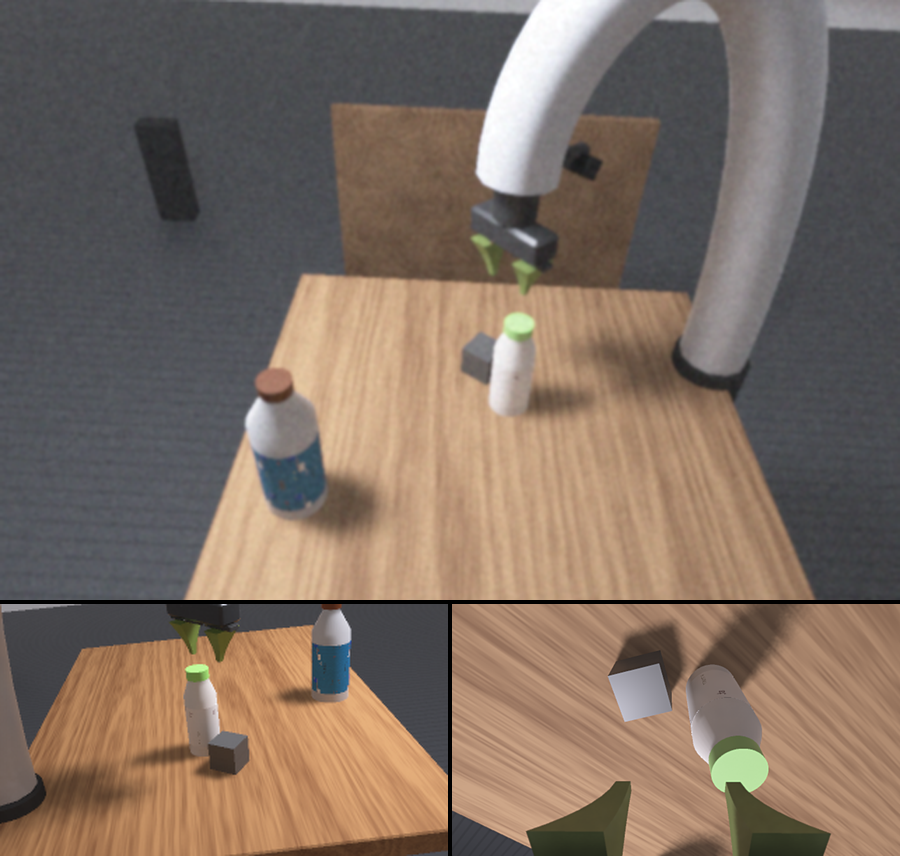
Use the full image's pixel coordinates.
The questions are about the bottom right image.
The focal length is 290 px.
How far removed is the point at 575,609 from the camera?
226mm

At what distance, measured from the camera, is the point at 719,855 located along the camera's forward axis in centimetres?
36.8

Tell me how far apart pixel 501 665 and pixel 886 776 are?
390 millimetres

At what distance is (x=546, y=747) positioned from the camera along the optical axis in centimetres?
28.6

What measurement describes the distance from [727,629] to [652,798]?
18.8 centimetres

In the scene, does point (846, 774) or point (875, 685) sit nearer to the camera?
point (875, 685)

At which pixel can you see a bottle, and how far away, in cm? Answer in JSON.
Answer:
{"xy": [725, 729], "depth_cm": 16.6}

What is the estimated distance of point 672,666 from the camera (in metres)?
0.250

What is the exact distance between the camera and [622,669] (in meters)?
0.219

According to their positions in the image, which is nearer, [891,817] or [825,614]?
[825,614]

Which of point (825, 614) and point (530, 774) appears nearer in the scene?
point (825, 614)

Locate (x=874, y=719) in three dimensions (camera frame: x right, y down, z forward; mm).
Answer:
(188, -10, 280)

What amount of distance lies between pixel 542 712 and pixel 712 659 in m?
0.159

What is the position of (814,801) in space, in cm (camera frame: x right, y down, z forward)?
(15.4, 8.0, 32.8)

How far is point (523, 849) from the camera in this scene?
4.601 ft

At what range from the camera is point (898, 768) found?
12.15 inches

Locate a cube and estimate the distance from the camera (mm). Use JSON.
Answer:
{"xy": [641, 685], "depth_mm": 217}

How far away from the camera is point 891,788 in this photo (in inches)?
12.65

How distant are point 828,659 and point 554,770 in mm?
276
